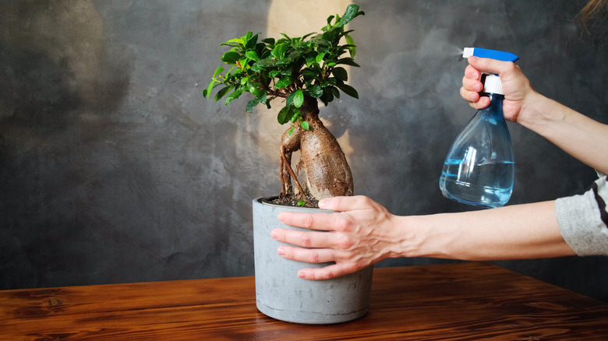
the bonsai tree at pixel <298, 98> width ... 9.3 inches
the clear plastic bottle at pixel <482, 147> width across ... 3.5 inches
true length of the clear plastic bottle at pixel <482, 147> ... 9.2 inches
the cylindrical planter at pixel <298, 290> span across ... 6.7 inches
